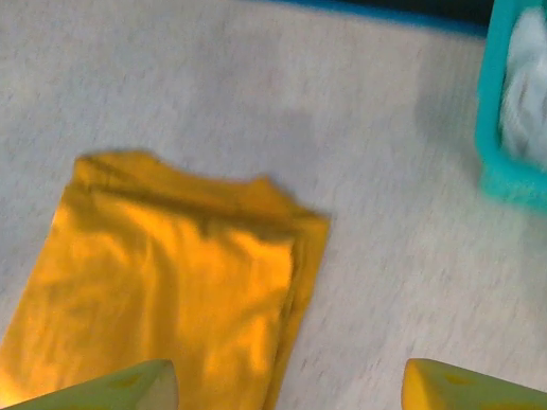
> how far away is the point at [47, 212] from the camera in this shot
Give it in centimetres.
Approximately 41.6 cm.
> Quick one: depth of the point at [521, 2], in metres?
Estimated at 0.386 m.
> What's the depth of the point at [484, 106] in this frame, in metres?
That's 0.299 m.
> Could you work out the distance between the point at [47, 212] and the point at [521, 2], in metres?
About 0.496 m apart.
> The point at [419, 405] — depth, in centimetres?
The point at [419, 405] sits about 8.0 cm away.
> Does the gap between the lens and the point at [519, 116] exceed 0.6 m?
no
